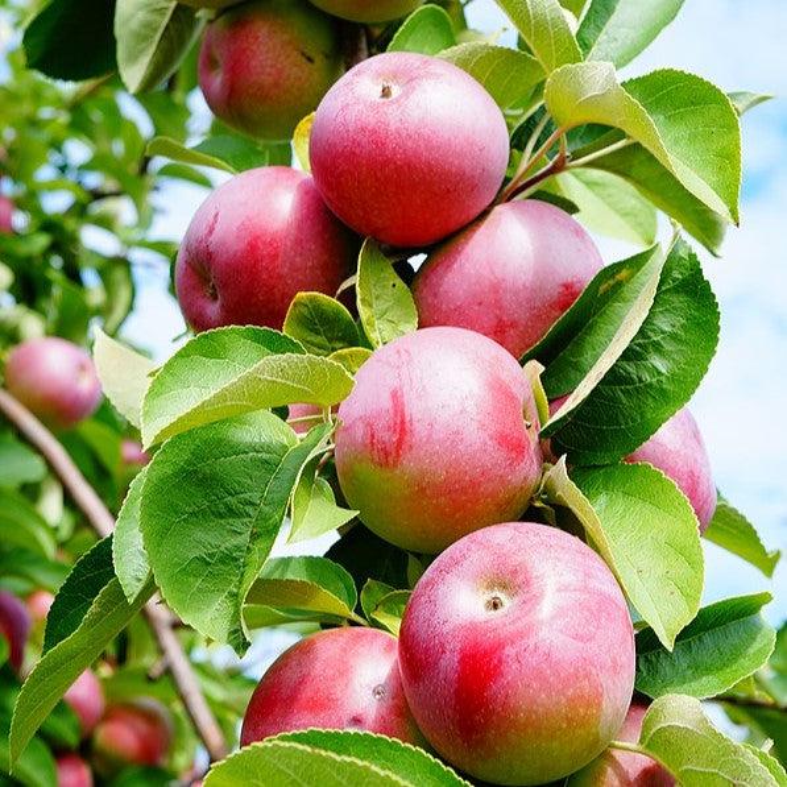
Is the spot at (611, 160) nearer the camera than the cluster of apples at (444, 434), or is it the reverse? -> the cluster of apples at (444, 434)
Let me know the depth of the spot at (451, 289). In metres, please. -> 0.655 metres
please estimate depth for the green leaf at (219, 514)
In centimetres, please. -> 60.0 centimetres
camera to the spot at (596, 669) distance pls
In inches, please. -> 21.1 inches
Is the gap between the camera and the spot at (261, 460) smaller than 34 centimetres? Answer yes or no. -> no
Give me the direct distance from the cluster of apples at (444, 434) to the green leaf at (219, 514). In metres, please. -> 0.079 metres
